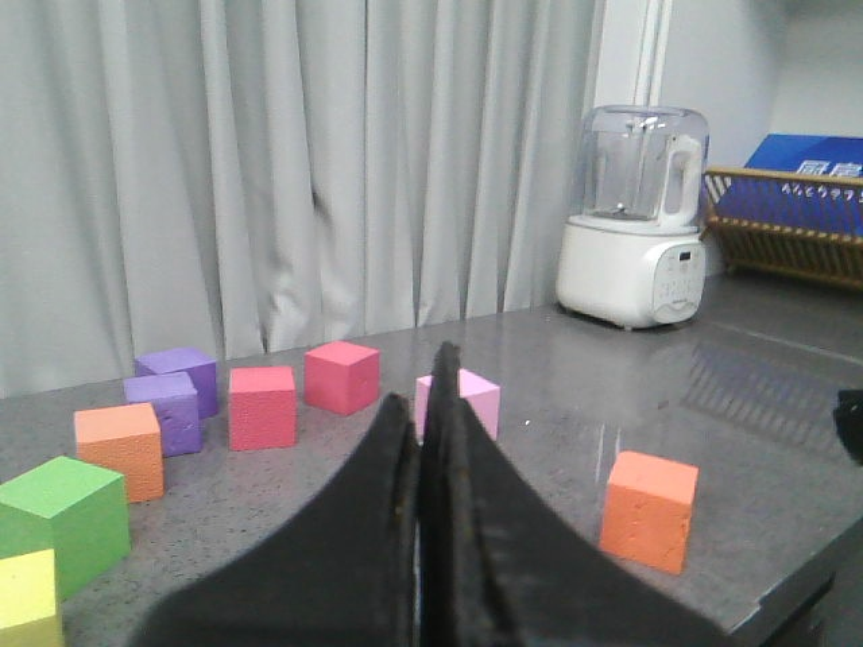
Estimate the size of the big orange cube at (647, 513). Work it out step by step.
Real span: about 7.9 cm
Edge pixels: (640, 561), (656, 457)
Span in the image = sqrt((656 - 640)^2 + (561 - 457)^2) = 105 px
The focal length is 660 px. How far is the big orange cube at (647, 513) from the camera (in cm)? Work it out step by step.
Depth = focal length * real span / span in the image = 660 * 7.9 / 105 = 49.7 cm
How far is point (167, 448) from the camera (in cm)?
60.7
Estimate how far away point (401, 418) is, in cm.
11.1
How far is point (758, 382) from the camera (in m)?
0.890
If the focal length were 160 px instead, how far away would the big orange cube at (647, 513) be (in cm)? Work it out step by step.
Depth = focal length * real span / span in the image = 160 * 7.9 / 105 = 12.0 cm
